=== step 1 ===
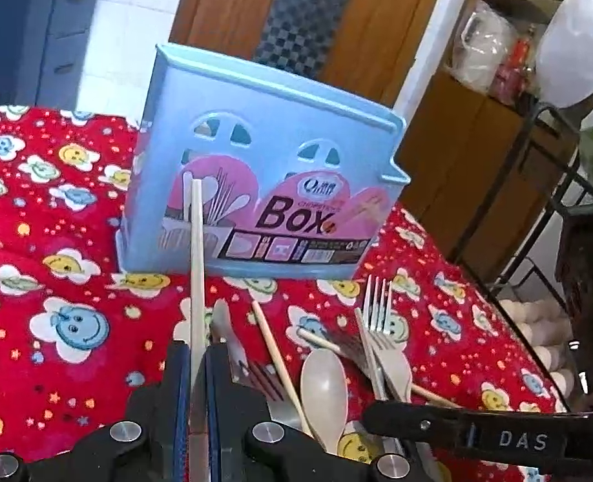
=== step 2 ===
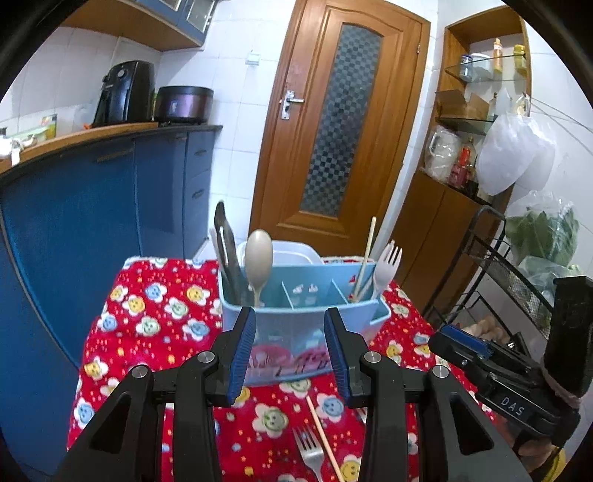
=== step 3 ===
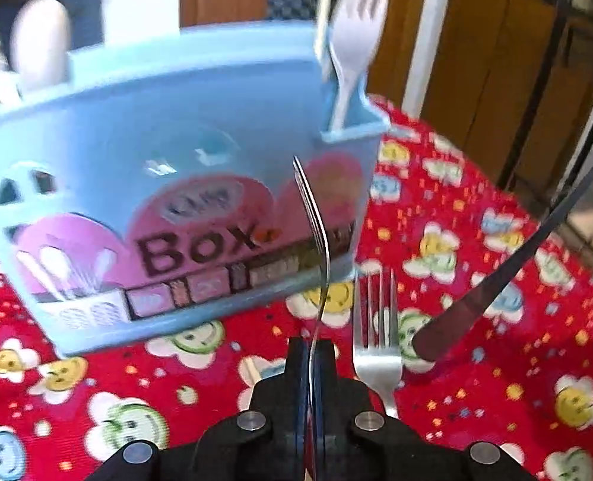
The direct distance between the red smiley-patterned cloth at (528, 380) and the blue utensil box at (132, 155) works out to nine inches.
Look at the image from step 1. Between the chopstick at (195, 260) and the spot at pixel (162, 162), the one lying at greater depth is the spot at pixel (162, 162).
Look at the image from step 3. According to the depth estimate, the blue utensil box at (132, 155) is four inches from the camera.
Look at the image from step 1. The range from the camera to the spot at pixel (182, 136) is eight inches.
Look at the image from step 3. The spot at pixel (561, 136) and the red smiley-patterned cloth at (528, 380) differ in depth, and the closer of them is the red smiley-patterned cloth at (528, 380).
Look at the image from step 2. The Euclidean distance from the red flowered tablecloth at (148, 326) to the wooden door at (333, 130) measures fifty-one inches.
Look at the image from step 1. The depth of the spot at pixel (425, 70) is fifty-four inches.
